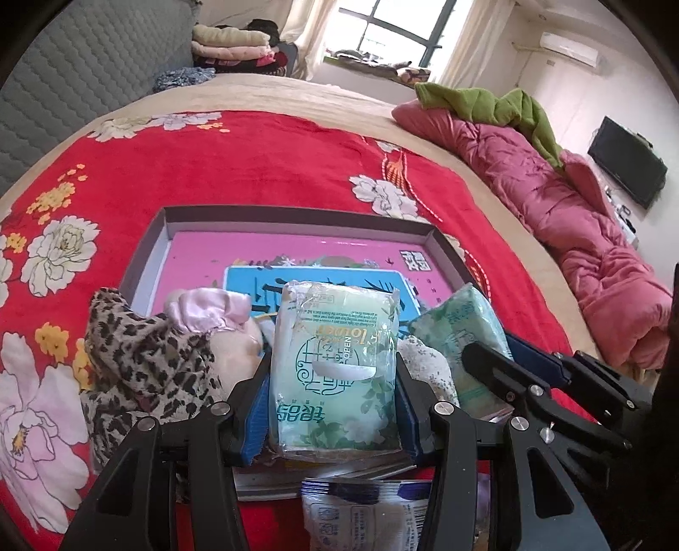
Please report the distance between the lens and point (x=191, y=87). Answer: About 66.2 cm from the camera.
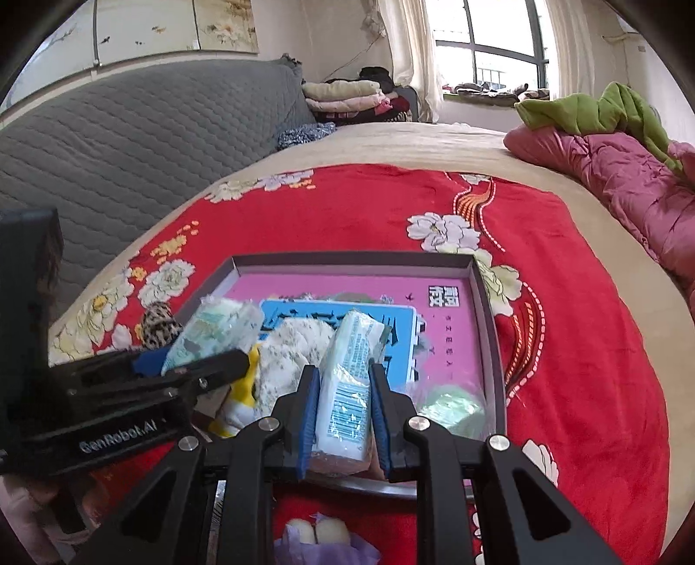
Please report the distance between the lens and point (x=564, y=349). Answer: About 17.9 cm from the camera.
